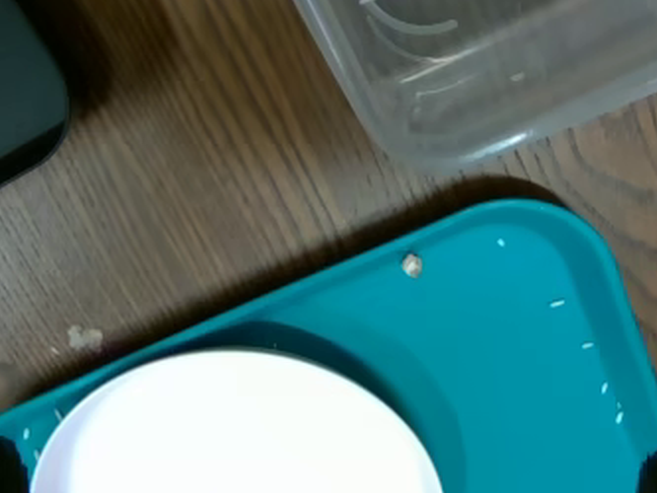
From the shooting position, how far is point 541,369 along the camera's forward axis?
287 millimetres

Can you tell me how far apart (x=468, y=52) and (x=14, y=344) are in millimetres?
226

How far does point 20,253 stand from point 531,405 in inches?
9.21

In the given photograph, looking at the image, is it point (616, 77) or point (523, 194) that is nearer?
point (616, 77)

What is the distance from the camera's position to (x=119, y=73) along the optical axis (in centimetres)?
24.5

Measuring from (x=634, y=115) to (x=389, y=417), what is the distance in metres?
0.161

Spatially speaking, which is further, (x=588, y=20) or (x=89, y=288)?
(x=89, y=288)

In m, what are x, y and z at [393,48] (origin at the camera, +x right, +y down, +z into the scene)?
(0.025, -0.075, 0.242)

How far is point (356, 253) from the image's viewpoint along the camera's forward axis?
27.1 cm

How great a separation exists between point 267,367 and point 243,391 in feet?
0.055

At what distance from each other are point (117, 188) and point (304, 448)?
141mm

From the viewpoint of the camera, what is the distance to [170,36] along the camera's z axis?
0.792 feet

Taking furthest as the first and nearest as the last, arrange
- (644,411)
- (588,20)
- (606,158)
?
(644,411), (606,158), (588,20)

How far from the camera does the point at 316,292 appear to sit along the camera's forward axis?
0.271 metres

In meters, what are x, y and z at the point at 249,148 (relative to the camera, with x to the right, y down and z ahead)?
(-0.031, -0.039, 0.256)

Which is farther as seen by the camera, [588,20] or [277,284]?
[277,284]

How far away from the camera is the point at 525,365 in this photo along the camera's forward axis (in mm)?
287

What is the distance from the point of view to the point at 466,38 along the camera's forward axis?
0.793 feet

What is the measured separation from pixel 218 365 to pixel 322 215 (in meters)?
0.078

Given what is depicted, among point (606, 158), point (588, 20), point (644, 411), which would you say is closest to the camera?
point (588, 20)

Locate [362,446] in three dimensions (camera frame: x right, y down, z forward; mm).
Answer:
(15, 91, 291)

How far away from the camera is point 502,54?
243mm

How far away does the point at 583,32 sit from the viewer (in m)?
0.241
